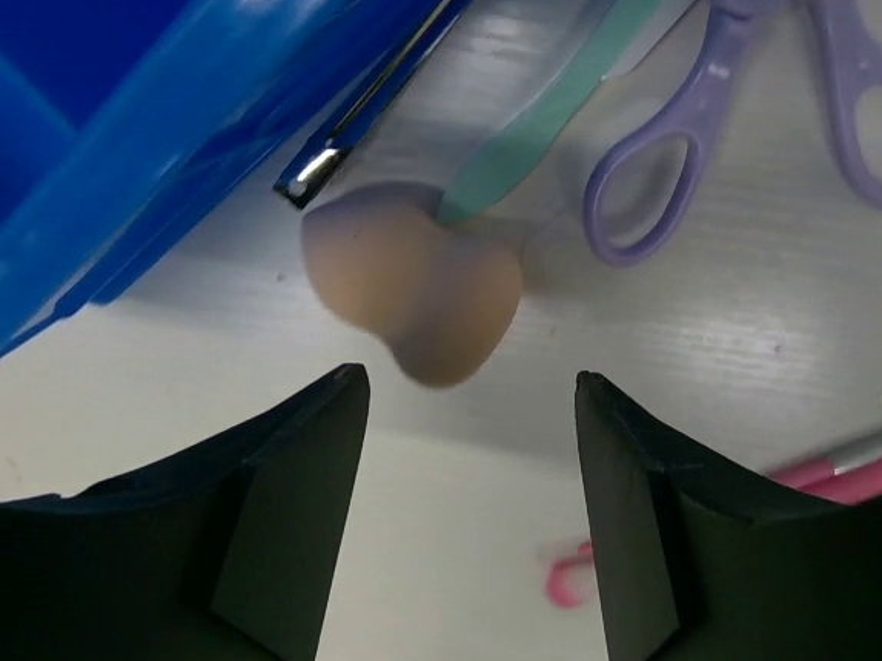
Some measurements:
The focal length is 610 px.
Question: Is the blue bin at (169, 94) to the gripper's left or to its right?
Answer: Left

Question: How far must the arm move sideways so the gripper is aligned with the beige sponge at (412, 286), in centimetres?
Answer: Left: 1.2 cm

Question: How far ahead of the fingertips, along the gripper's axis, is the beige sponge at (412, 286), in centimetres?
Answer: 1.2 cm

